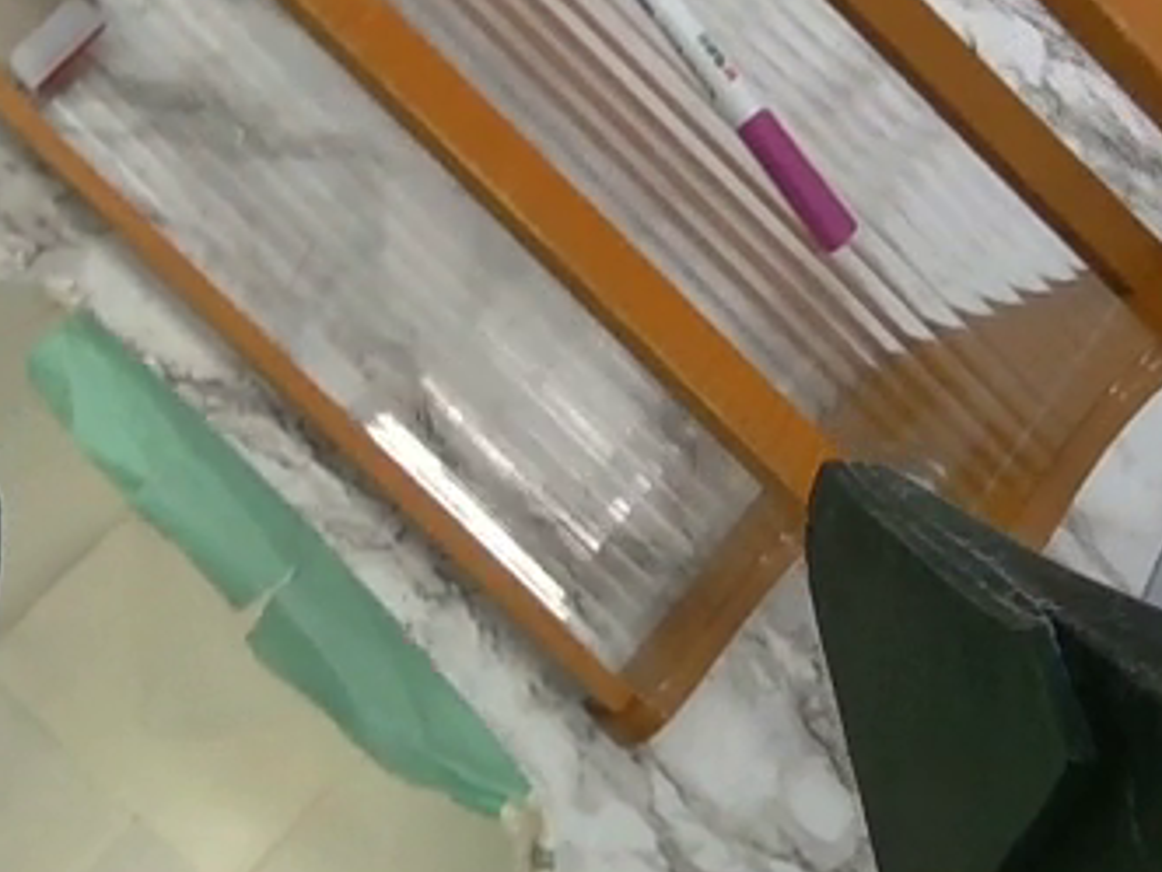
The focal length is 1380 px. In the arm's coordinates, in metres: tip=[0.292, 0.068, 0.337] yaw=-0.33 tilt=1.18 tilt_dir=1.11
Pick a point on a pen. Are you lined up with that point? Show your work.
Pen: at (813, 201)
Where the gripper would land, going straight down: (273, 558)
Offset right in the image ~ 0.159 m
Offset up in the image ~ 0.109 m
Image right, in the arm's axes = (cos(yaw), sin(yaw)) = (cos(-0.33), sin(-0.33)) = (0.946, -0.324)
Image up, in the arm's axes = (-sin(yaw), cos(yaw)) = (0.324, 0.946)
Move = offset right * image right + offset up * image up = 0.159 * (0.946, -0.324) + 0.109 * (0.324, 0.946) = (0.186, 0.052) m
Goal = tip + move = (0.292, 0.068) + (0.186, 0.052) = (0.478, 0.120) m
Distance to move = sqrt(0.186**2 + 0.052**2) = 0.193 m
Lined up (within 0.02 m)? 0.193 >= 0.02, so no
